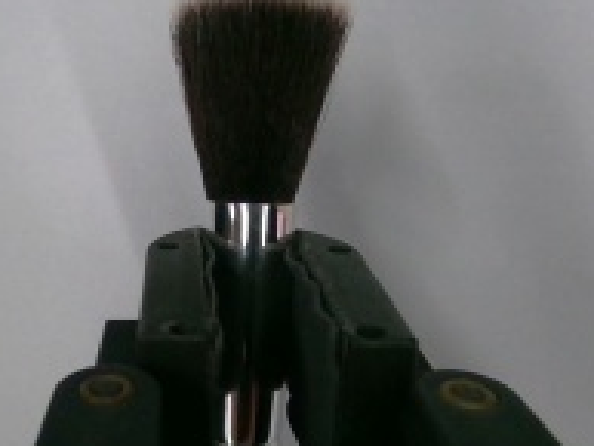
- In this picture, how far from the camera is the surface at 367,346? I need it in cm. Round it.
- It's 7 centimeters away.
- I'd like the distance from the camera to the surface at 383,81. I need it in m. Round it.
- The camera is 0.15 meters from the surface at 383,81.
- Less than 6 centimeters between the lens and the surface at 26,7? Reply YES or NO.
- NO
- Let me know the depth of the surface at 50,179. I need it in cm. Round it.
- About 14 centimeters.
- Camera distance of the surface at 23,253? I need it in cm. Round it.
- Looks like 13 centimeters.
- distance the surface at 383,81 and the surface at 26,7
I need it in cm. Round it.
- Straight line: 8 centimeters.
